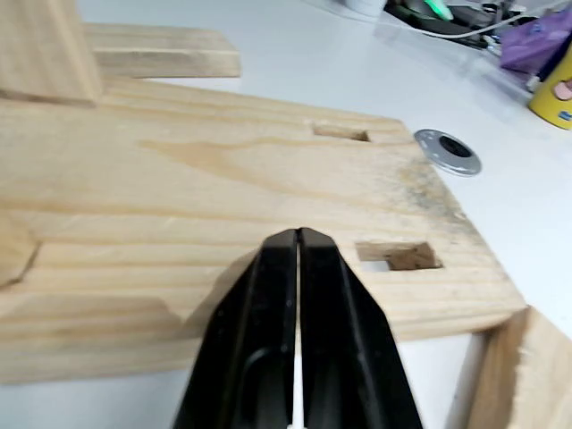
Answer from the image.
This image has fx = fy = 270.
Can you tell if the spot at (135, 93) is more than 10 centimetres away from the camera? Return a boolean. Answer: true
Is the spot at (138, 208) more distant from the camera than 20 centimetres? Return a boolean. Answer: false
Which is more close to camera, the spot at (197, 243) or the spot at (412, 149)? Answer: the spot at (197, 243)
Find the distance between the spot at (492, 374) and the camera. A rough figure will do. Spell it out. Answer: ten centimetres
What's the depth of the spot at (389, 255) in this frame? A rough figure will do. Spell it out. Answer: twelve centimetres
What's the z-distance of the spot at (6, 281) from the camera? A rough figure will do. Spell it out. Answer: seven centimetres
How far is the spot at (6, 281) to the spot at (138, 208)? A rough figure will do. Spell it out. Answer: four centimetres
